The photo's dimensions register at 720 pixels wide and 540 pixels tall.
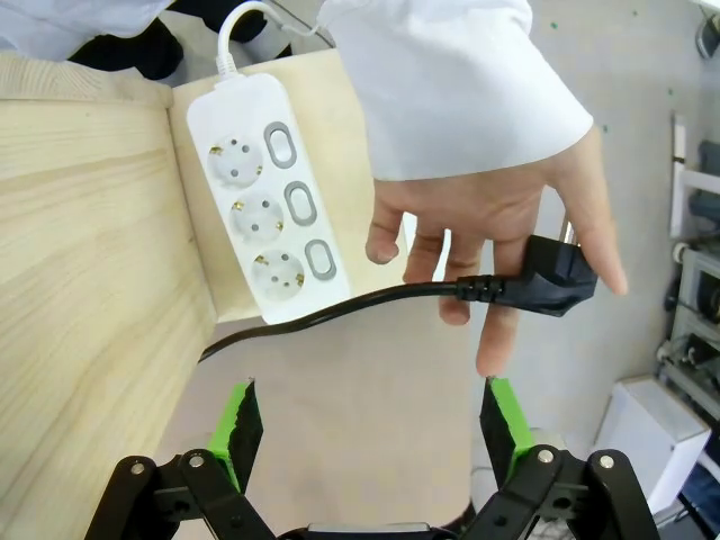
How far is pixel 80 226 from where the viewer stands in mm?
155

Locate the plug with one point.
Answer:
(552,281)

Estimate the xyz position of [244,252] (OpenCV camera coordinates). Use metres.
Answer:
(-0.081, -0.019, 0.279)

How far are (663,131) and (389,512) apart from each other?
165.6 cm

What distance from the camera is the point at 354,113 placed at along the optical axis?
11.47 inches

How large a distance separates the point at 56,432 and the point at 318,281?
20.1 cm

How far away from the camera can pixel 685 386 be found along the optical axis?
137.1 centimetres

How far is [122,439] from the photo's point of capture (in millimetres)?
156

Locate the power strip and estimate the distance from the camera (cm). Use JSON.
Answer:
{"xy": [267, 215], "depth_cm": 27.1}

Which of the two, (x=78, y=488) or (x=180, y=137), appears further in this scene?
(x=180, y=137)

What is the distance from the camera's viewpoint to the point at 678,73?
1.157 metres

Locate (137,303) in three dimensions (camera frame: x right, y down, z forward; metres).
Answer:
(-0.122, 0.013, 0.201)

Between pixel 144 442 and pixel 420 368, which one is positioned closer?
pixel 144 442

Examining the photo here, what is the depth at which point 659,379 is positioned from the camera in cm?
156.7

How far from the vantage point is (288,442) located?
451 mm

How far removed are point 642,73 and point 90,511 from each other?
1.812 m

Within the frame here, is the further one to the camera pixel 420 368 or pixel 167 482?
pixel 420 368

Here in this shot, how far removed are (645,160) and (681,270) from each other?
1.851 feet

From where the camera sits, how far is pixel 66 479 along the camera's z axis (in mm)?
110
